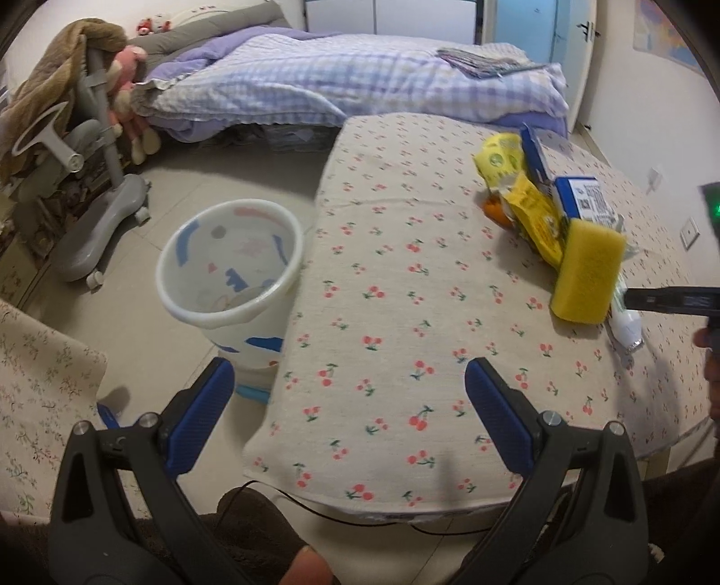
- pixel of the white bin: (232, 266)
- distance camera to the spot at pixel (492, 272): 237 millimetres
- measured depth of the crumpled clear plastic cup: Not in view
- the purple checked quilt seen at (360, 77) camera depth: 528 millimetres
